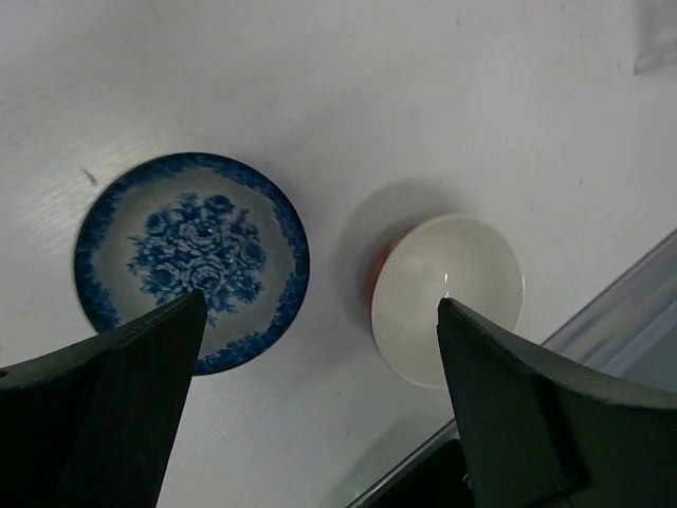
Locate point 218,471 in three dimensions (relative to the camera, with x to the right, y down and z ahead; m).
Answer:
(-0.085, 0.154, 0.294)

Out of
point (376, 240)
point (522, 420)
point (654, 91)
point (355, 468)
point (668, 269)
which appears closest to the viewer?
point (522, 420)

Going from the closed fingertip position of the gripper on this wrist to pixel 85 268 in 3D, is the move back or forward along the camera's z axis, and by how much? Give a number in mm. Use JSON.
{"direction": "forward", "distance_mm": 53}

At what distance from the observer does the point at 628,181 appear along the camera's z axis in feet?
1.280

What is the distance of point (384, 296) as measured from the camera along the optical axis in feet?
1.032

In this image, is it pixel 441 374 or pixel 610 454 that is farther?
pixel 441 374

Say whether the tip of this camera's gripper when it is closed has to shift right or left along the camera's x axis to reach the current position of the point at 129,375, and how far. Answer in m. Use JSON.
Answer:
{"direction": "left", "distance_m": 0.042}

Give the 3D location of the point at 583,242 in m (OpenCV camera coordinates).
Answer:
(0.229, -0.013, 0.381)

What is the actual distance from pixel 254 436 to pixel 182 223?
16.2cm

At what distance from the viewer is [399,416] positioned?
339 mm

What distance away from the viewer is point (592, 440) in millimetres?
59

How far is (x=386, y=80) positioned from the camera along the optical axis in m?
0.296

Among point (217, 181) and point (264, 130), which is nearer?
point (217, 181)

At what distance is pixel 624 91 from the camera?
37.3cm

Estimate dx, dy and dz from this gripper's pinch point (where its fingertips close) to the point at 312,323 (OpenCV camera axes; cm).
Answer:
(-1.2, 3.1, 15.3)

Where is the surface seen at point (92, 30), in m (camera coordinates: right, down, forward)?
(-0.139, -0.129, 0.233)

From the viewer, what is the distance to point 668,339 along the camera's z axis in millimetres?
438

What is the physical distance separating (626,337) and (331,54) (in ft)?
1.294

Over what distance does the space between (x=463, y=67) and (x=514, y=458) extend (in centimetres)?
30.2

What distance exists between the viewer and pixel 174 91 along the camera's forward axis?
9.88 inches

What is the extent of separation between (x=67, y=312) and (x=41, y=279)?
0.024m

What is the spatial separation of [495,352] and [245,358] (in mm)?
166

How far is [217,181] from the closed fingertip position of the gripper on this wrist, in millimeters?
122

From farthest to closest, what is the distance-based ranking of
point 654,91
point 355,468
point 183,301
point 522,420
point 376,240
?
point 654,91
point 355,468
point 376,240
point 183,301
point 522,420

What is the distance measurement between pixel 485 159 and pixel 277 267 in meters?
0.193

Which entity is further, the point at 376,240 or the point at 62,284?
the point at 376,240

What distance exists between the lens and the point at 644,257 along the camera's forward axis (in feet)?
1.354
